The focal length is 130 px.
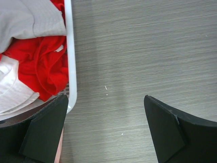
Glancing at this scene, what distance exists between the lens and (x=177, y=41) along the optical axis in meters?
0.347

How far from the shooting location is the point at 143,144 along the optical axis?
312 millimetres

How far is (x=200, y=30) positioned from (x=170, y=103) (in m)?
0.215

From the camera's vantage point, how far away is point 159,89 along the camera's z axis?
13.01 inches

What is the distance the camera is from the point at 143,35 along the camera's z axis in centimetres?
35.5

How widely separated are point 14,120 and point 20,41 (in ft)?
0.706

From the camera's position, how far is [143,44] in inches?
13.83

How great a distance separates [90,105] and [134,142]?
139 millimetres

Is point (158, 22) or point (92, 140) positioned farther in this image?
point (158, 22)

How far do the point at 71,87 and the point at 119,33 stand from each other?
0.213 metres

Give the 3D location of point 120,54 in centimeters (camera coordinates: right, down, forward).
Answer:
(3.1, -7.4, 35.1)

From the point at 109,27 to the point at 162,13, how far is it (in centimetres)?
15.1

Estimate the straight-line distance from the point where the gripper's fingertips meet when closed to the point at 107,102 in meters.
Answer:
0.186

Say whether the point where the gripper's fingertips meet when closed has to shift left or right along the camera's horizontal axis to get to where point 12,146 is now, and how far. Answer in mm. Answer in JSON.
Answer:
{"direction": "left", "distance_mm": 44}

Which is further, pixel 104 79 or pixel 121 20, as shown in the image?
pixel 121 20

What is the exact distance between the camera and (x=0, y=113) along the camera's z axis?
0.802 ft

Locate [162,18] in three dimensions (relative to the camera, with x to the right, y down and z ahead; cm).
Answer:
(14.7, -17.5, 36.0)

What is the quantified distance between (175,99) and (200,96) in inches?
2.44

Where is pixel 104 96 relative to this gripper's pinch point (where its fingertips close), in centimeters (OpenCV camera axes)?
(-0.7, 1.8, 18.6)

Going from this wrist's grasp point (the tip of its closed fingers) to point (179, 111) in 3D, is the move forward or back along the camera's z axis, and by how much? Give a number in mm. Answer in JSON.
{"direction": "back", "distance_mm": 53}

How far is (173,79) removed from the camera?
1.089ft

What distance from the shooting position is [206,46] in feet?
1.117

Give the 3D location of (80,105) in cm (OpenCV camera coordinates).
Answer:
(-7.1, 5.8, 33.5)

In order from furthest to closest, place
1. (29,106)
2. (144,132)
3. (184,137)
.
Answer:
1. (144,132)
2. (29,106)
3. (184,137)

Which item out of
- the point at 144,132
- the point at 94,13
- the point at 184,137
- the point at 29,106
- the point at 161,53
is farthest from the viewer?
the point at 94,13

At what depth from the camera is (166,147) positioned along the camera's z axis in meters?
0.098
